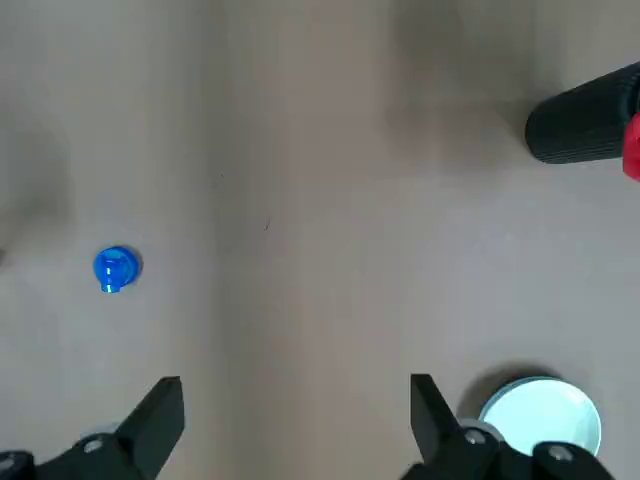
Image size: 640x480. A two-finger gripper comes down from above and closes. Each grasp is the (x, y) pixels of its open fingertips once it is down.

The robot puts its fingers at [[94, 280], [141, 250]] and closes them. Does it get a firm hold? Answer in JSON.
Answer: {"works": true}

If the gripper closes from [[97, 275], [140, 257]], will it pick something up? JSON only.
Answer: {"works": true}

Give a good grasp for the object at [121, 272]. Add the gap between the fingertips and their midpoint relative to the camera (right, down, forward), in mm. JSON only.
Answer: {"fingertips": [[108, 241], [130, 293]], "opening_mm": 86, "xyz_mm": [-311, 40, 593]}

